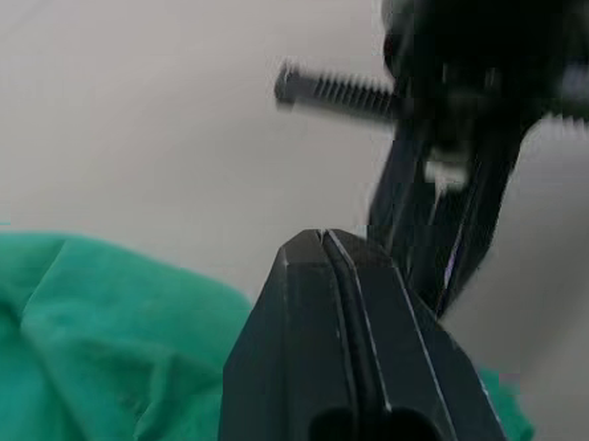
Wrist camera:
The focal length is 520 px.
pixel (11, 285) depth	184 millimeters.
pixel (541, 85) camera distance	116 millimeters.
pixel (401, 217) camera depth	125 millimeters.
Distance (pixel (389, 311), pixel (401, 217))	61 millimeters.
